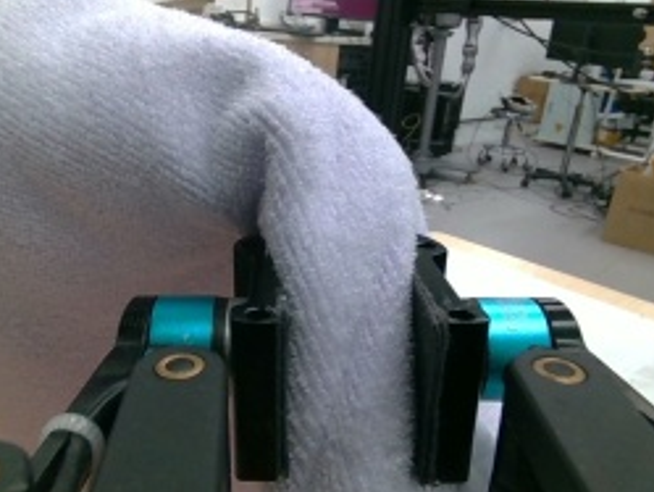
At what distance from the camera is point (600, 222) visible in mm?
3211

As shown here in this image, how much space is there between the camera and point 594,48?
359.1cm

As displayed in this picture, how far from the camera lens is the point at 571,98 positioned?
14.303ft

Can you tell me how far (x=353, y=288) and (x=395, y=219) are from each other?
1.5 cm

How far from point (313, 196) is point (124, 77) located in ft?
0.12

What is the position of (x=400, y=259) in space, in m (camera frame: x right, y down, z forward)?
(0.011, 0.002, 0.091)

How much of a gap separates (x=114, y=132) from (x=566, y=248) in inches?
114.48

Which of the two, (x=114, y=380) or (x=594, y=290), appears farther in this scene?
(x=594, y=290)

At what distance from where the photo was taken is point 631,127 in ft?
15.44

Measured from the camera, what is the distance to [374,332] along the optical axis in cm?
8.5

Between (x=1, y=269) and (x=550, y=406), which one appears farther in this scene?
(x=1, y=269)

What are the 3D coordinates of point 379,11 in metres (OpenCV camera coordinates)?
(0.131, -0.597, 1.474)

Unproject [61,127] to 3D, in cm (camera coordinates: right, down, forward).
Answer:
(-4.3, -1.9, 8.9)

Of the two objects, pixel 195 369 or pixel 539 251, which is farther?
pixel 539 251

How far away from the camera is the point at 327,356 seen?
0.08 metres

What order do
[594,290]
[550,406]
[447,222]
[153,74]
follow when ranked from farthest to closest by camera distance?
[447,222]
[594,290]
[153,74]
[550,406]

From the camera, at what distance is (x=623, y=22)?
116.4cm

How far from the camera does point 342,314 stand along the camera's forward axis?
0.08 metres

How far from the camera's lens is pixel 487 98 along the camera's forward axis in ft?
15.01

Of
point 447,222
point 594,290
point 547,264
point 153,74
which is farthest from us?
point 447,222

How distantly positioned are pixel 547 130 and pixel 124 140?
4.93 metres

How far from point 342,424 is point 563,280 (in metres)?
0.76

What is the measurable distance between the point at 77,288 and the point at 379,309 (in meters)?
0.06
